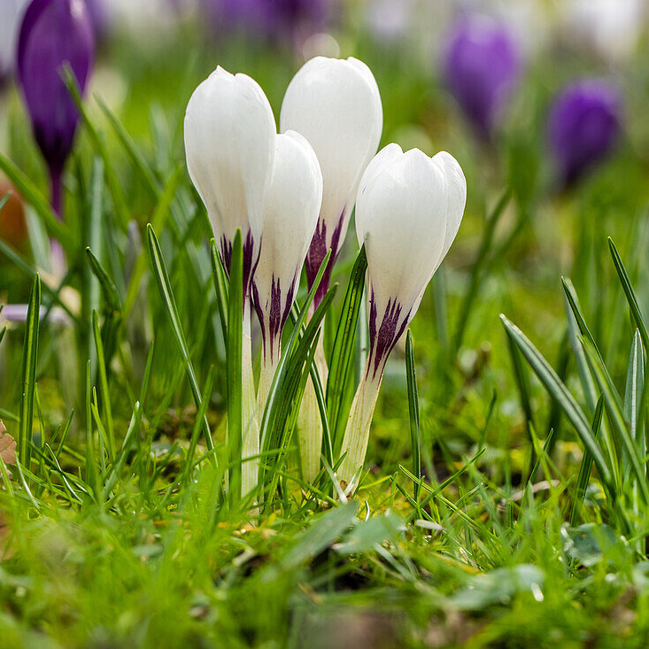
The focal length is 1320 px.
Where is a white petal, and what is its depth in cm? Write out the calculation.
Location: (336, 128)
Endpoints: (331, 58), (344, 235)
Apparent span = √((344 − 331)² + (235 − 58)²) = 177 px
True span ≈ 4.7 cm
Distance from the camera = focal length × true span ÷ apparent span = 1320 × 4.7 ÷ 177 = 35.1 cm
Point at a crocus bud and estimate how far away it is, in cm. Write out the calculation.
Location: (397, 261)
Endpoints: (351, 486), (421, 153)
Apparent span = √((421 − 351)² + (486 − 153)²) = 340 px
True span ≈ 8.6 cm
Distance from the camera = focal length × true span ÷ apparent span = 1320 × 8.6 ÷ 340 = 33.4 cm
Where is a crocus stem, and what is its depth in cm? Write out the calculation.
Location: (249, 413)
Endpoints: (245, 310), (251, 490)
Apparent span = √((251 − 245)² + (490 − 310)²) = 180 px
True span ≈ 4.7 cm
Distance from the camera = focal length × true span ÷ apparent span = 1320 × 4.7 ÷ 180 = 34.5 cm
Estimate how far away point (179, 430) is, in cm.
42.3
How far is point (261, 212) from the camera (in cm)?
32.9
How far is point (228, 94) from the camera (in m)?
0.318
